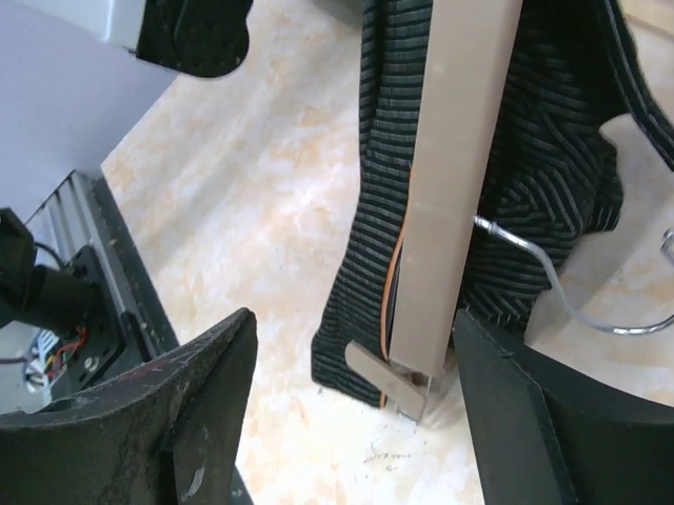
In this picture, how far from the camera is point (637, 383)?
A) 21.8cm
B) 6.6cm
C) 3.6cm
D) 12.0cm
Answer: A
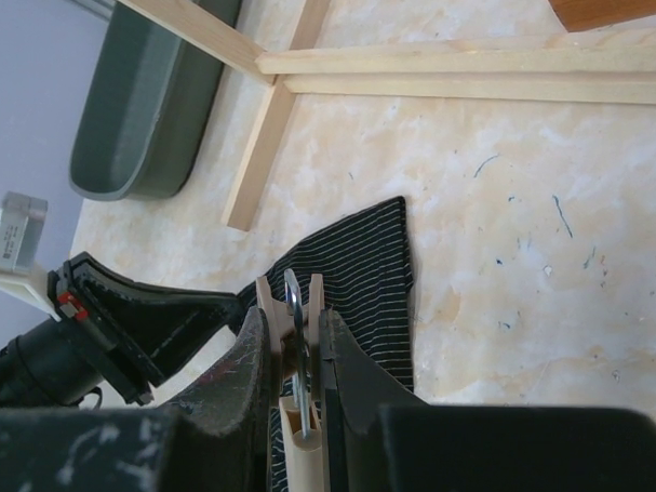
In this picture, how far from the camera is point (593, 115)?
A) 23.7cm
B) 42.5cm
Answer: A
